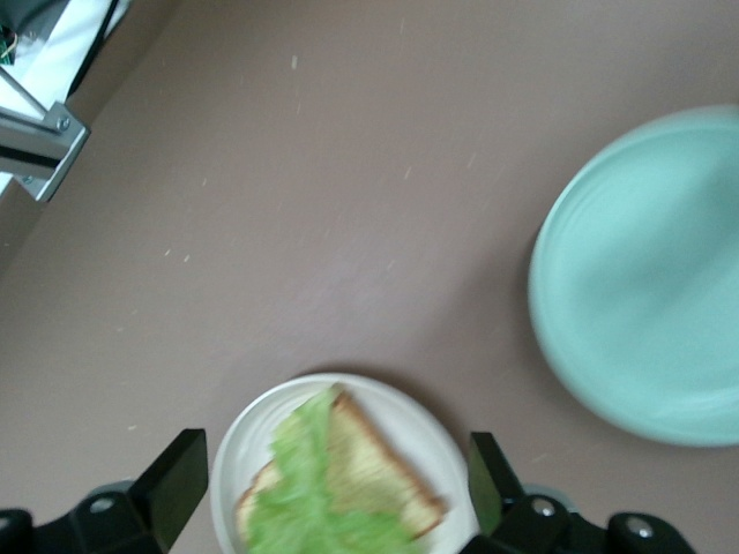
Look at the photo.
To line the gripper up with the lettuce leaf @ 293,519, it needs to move 1.7 inches left.
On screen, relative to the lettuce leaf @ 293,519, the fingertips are higher.
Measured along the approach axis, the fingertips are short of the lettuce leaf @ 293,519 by 5.2 inches.
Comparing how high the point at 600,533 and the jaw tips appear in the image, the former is lower.
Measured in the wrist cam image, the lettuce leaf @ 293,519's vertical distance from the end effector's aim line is 4.9 inches down.
